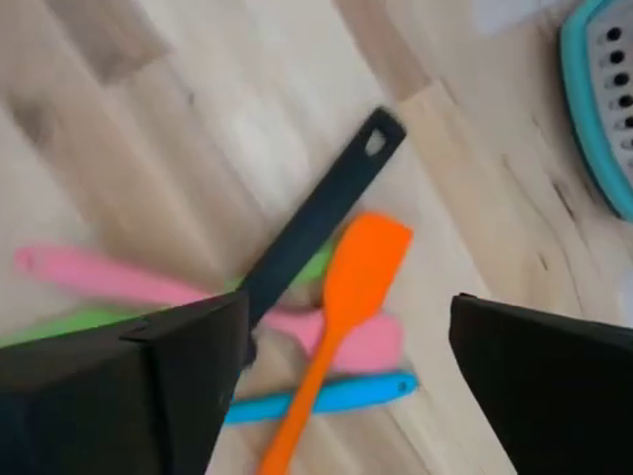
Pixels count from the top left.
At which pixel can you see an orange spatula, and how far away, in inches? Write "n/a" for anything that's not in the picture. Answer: (342, 304), 10 inches
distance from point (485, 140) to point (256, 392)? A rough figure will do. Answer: 8 inches
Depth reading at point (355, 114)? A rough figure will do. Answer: 10 inches
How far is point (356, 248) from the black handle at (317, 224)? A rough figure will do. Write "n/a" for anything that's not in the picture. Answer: 1 inch
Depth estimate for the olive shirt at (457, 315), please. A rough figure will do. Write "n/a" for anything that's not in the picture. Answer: n/a
